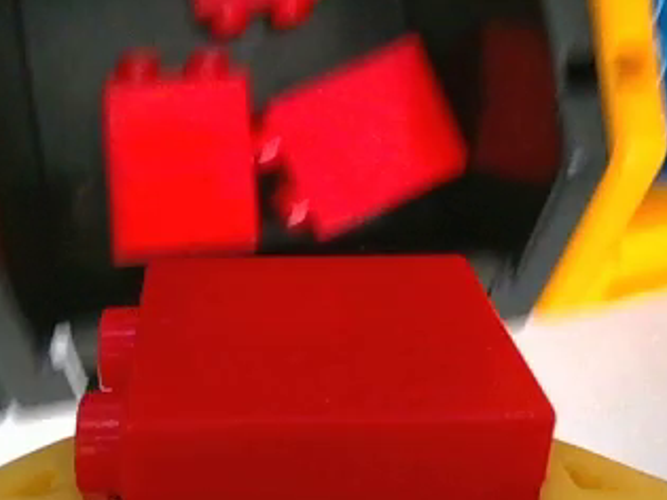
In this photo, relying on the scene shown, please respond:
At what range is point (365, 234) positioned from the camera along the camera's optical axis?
0.219 m

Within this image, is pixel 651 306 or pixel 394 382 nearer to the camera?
pixel 394 382

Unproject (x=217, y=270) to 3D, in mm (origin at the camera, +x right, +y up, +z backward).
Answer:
(-13, -2, -90)

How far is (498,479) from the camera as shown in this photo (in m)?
0.073

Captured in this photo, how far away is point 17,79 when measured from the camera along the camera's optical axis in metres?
0.186

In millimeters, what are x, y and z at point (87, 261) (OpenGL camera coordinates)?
(-62, -3, -207)

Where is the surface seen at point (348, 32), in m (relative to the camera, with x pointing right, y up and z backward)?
(0.004, 0.057, -0.217)

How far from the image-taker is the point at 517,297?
0.625 feet

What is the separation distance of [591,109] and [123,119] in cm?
9.6

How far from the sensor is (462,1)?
18.3 centimetres

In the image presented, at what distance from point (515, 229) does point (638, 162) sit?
31 millimetres

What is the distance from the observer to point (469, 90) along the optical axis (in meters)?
0.189

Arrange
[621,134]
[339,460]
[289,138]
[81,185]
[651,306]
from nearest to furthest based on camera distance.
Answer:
[339,460] < [621,134] < [289,138] < [81,185] < [651,306]

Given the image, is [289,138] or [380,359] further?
[289,138]

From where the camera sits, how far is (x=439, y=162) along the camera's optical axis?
192 millimetres

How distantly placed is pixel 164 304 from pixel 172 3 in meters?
0.143

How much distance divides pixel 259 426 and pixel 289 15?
0.502 feet

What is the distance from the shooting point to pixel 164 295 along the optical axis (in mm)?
85

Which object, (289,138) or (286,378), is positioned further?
(289,138)

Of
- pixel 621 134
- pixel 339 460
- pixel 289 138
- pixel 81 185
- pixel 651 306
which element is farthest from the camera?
pixel 651 306

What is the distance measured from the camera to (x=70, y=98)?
0.668 feet
